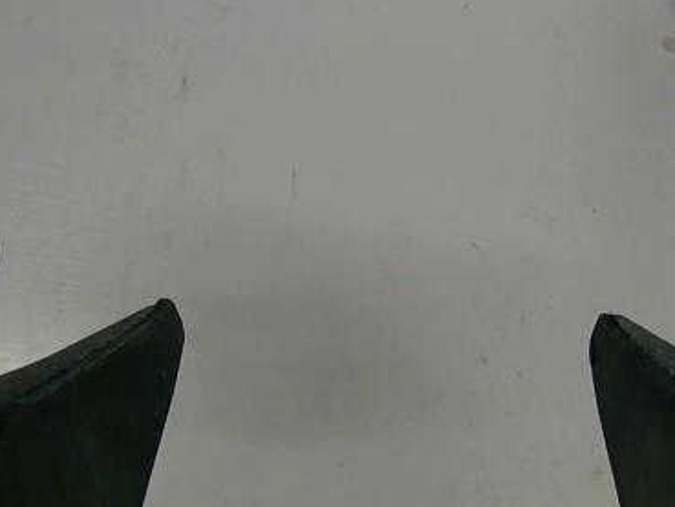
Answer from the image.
**Question:** Along the viewing direction, how far away is the spot at pixel (x=637, y=258)?
**Answer:** 50.6 cm.

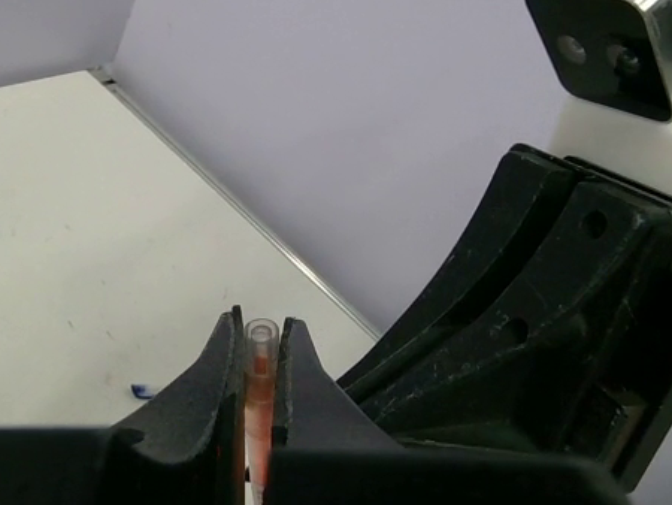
**Question:** Along the viewing direction, how far away is the spot at pixel (x=496, y=423)?
**Answer:** 17.0 cm.

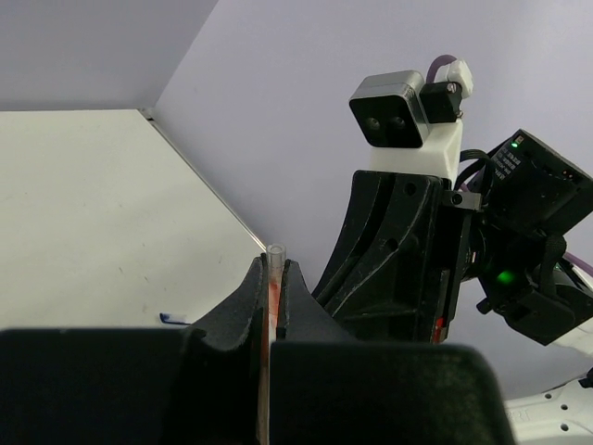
**Question:** Along the viewing direction, how far away is the spot at pixel (x=198, y=327)?
**Answer:** 8.1 cm.

